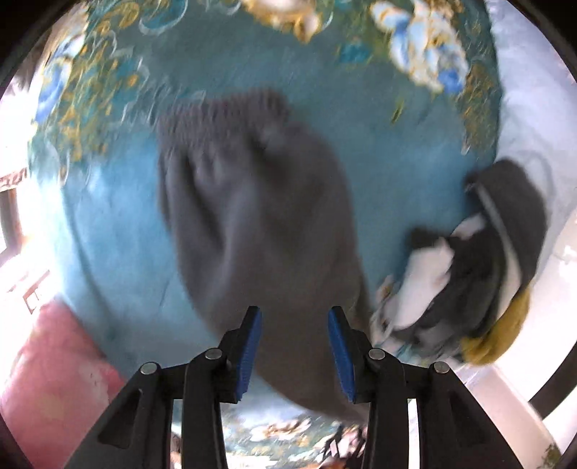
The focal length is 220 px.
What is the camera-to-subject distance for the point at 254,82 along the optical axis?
0.581 feet

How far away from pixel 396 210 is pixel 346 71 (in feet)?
0.63

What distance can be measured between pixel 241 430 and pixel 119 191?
0.58 metres

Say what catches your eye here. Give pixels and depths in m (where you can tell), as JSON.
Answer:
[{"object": "teal floral blanket", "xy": [397, 152], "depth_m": 0.245}, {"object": "pink cloth", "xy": [54, 361]}]

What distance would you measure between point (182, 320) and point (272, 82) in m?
0.30

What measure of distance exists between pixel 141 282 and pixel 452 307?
16.11 inches

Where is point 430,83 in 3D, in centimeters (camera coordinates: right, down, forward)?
(20.3, -24.1, 20.4)

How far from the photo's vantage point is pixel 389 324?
12.71 inches

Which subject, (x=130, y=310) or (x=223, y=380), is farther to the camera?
(x=130, y=310)

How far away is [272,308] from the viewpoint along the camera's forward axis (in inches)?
10.34

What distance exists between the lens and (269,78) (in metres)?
0.18

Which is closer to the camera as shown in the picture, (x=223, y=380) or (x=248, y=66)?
(x=223, y=380)

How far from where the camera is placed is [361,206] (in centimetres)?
26.2

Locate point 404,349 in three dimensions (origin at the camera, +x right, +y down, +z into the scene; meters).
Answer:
(0.261, 0.232, 0.424)

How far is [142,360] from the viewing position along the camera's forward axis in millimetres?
266

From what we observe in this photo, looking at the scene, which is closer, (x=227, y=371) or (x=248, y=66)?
(x=227, y=371)

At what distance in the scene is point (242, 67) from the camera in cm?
16.6

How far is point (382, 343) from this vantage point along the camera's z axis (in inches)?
15.32
